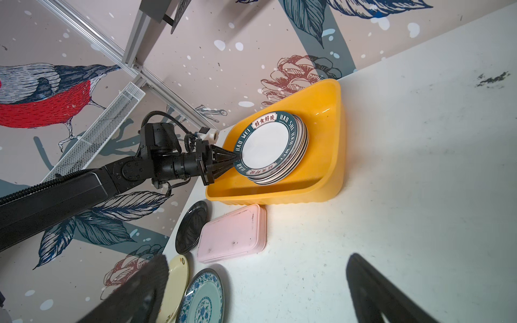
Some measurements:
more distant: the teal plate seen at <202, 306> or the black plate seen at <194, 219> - the black plate
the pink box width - 95 millimeters
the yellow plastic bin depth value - 424 millimeters
